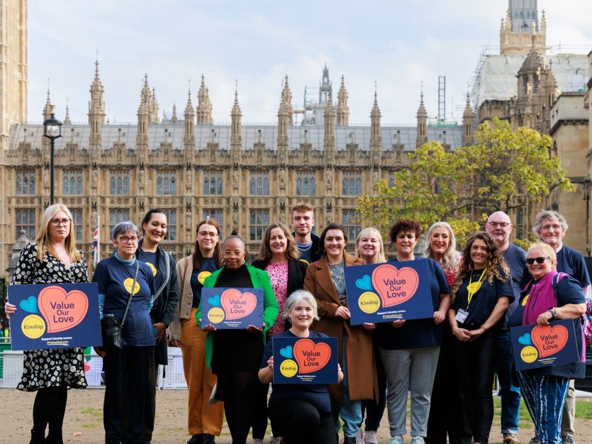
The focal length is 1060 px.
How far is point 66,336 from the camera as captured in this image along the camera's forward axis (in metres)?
8.43

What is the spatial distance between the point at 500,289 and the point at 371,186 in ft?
138

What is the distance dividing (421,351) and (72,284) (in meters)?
2.93

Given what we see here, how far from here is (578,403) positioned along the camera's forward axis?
43.4 ft

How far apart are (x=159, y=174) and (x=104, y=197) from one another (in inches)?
112

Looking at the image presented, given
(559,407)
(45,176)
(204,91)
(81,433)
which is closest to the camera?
(559,407)

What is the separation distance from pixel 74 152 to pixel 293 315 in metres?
43.8

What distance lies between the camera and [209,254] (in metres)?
9.54

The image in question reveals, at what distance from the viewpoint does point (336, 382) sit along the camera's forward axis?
8.47 metres

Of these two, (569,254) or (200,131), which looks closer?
(569,254)

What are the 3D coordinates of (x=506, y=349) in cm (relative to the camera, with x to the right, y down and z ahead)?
(178, 108, 898)

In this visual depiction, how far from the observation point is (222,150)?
168 ft

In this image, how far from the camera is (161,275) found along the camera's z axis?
911 centimetres

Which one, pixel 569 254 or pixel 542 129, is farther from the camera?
pixel 542 129

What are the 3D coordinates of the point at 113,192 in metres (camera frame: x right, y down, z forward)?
(-8.70, -1.41, 50.48)

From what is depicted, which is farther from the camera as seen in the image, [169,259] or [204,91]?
[204,91]

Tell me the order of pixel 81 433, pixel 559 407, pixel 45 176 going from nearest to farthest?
pixel 559 407, pixel 81 433, pixel 45 176

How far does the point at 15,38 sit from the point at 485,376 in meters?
51.6

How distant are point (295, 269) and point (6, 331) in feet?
62.6

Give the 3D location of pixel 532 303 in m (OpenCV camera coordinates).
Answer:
(1.92, 0.66, 8.63)

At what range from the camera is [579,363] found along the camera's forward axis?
850 cm

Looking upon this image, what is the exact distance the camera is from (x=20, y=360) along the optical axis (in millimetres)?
17992

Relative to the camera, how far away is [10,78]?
5444cm
